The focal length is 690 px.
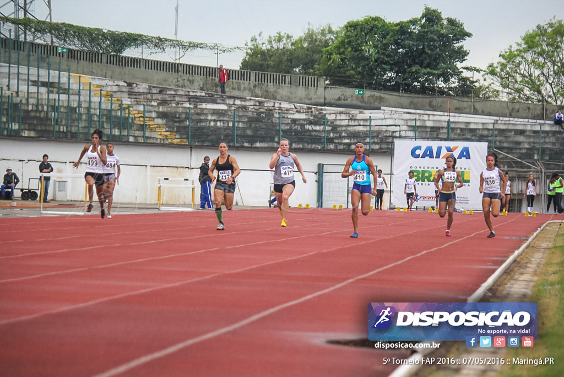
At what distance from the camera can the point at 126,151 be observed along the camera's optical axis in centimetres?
3353

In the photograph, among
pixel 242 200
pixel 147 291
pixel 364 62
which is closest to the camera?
pixel 147 291

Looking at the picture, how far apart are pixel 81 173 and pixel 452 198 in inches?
815

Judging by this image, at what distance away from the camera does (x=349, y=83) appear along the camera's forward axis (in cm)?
5556

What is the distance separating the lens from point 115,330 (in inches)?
204

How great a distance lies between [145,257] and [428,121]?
31.1m

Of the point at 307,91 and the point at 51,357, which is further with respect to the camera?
the point at 307,91

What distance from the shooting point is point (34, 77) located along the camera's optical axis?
37.8 metres

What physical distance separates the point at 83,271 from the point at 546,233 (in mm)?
13794

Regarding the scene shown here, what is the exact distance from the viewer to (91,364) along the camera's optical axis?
425 centimetres

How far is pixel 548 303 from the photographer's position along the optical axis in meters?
6.79

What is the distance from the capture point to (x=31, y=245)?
37.8 feet

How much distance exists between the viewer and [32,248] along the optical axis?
437 inches

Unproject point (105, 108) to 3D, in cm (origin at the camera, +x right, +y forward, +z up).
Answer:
(-903, 3541, 409)

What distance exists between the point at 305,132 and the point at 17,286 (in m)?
30.5

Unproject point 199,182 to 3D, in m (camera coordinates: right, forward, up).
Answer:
(-3.64, 30.58, 0.27)

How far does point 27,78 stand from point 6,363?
34976mm

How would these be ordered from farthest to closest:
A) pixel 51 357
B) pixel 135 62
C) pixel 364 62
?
pixel 364 62 → pixel 135 62 → pixel 51 357

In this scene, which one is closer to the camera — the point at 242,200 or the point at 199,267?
the point at 199,267

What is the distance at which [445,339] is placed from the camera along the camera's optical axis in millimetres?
5008

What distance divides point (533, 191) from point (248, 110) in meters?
15.2

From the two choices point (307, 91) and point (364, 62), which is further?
point (364, 62)

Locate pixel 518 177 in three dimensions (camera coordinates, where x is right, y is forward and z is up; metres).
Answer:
(11.81, 34.62, 0.55)
